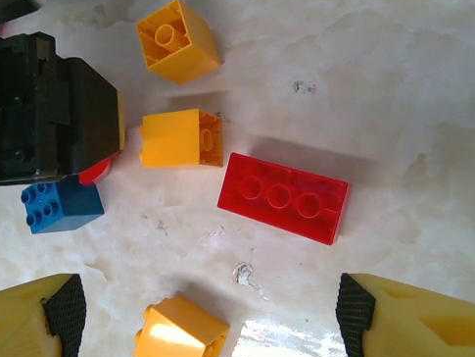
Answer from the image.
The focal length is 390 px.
**Question:** In the camera view, does sliding the blue brick at pixel [60, 206] toward the small orange plastic block at pixel [177, 44] mean moving it right or left?
**Answer:** right

**Question:** To keep clear of the blue brick at pixel [60, 206], should the operator jog the gripper to the right or left, as seen in the camera image?
**Answer:** right

